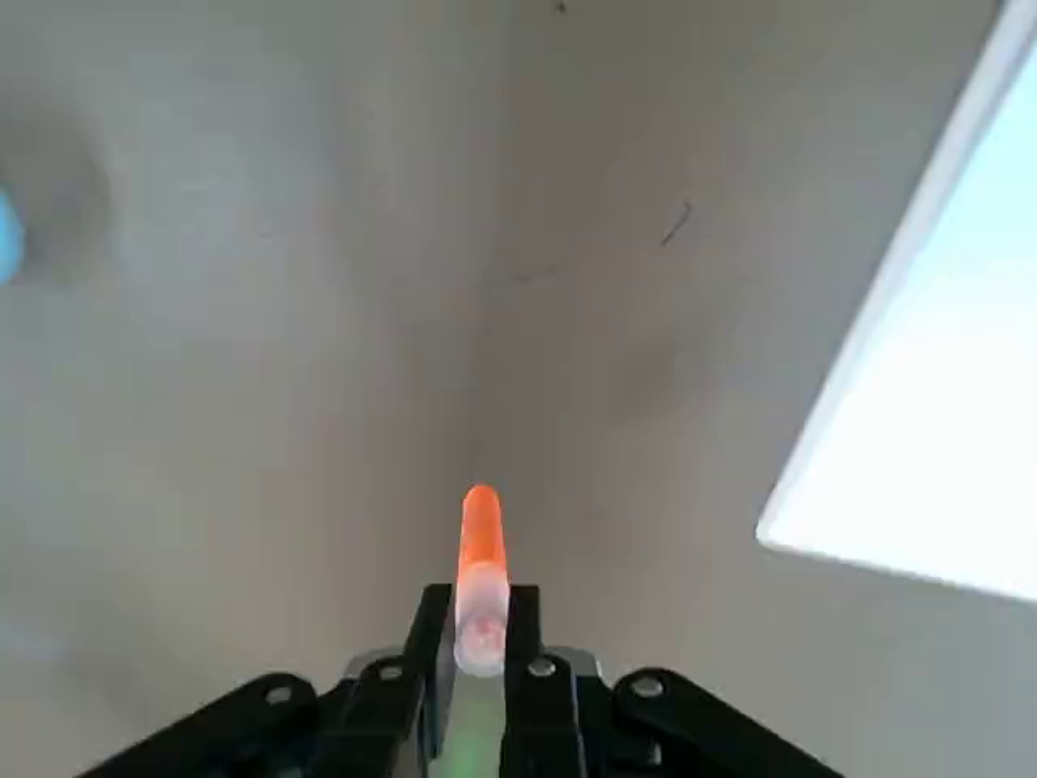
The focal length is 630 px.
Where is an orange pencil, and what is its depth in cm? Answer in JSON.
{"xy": [480, 543], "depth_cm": 17.6}
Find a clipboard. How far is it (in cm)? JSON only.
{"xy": [924, 391], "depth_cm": 28.9}
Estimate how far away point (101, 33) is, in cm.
26.2
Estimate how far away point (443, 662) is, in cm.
12.4
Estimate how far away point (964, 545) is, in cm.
33.3
